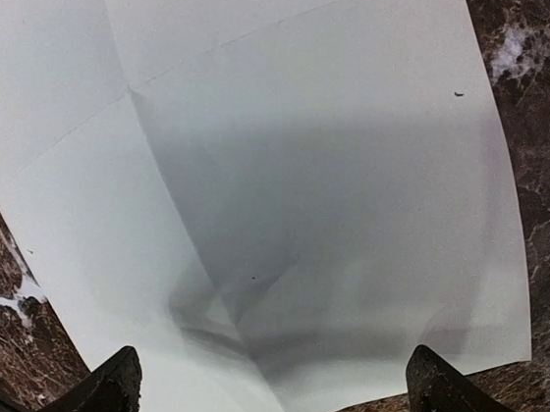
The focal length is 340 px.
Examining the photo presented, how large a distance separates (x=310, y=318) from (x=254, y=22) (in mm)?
91

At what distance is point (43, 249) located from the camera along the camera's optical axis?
0.387ft

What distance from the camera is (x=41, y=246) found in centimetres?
11.8

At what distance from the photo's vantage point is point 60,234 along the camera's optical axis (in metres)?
0.114

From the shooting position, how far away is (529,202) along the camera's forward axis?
0.270ft

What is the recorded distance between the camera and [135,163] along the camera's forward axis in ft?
0.329

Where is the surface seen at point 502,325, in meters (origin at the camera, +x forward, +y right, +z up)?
(0.093, 0.078, -0.042)

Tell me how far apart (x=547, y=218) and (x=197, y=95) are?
114 mm

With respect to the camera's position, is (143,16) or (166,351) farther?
(166,351)

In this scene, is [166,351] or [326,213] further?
[166,351]

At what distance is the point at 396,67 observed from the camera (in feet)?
0.264

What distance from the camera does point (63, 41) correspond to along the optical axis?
0.307 ft

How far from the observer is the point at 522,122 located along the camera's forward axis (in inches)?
3.04

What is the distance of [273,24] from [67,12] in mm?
77

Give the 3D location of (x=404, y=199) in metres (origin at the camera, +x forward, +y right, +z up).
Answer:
(0.089, 0.036, 0.002)

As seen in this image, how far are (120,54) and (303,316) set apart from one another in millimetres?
102

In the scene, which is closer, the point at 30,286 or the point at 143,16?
the point at 143,16

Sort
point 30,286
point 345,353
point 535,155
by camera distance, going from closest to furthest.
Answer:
point 535,155, point 345,353, point 30,286

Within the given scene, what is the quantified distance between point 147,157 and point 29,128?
0.058 meters

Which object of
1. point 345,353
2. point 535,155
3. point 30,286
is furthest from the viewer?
point 30,286

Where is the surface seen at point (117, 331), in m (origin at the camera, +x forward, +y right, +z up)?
(0.121, -0.064, -0.051)

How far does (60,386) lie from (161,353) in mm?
92

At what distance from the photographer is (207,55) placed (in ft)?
0.288
